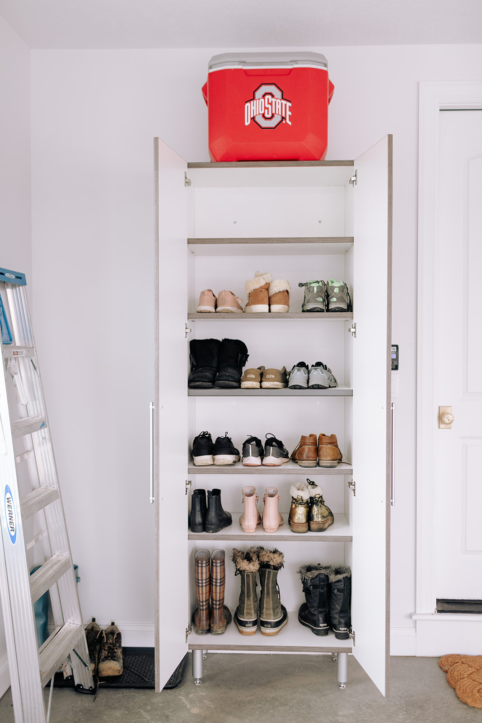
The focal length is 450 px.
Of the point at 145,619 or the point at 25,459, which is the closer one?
the point at 25,459

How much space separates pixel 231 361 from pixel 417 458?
955 mm

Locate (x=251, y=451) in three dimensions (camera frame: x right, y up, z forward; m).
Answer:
(0.04, -0.38, 1.90)

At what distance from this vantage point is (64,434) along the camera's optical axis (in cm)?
215

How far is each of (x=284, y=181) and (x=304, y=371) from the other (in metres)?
0.85

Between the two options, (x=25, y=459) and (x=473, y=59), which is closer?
(x=25, y=459)

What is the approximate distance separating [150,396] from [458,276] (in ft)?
5.09

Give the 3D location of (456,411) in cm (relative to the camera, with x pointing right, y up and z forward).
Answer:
(101, -24, 210)

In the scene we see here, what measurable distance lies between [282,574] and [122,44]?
2.54 meters

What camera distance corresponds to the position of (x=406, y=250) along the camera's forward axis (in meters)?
2.05

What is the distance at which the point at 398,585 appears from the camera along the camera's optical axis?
2.05 meters

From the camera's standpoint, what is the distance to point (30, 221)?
212cm

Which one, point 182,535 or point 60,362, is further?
point 60,362

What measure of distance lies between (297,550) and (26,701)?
1165 millimetres

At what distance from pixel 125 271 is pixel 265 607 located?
63.4 inches

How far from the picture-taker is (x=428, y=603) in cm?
203

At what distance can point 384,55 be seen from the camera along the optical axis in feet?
6.70

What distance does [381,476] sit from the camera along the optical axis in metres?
1.64

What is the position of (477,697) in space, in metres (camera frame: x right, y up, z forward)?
(0.91, -1.29, 1.73)

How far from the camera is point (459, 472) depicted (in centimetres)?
211

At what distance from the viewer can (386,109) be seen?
2051 mm
